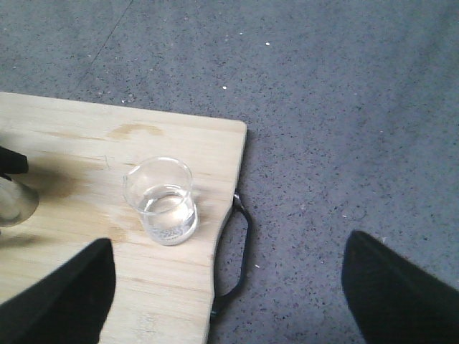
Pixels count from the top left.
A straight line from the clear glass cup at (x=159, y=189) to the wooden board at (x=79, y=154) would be 11.4 centimetres long.
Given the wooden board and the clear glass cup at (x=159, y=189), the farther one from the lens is the wooden board.
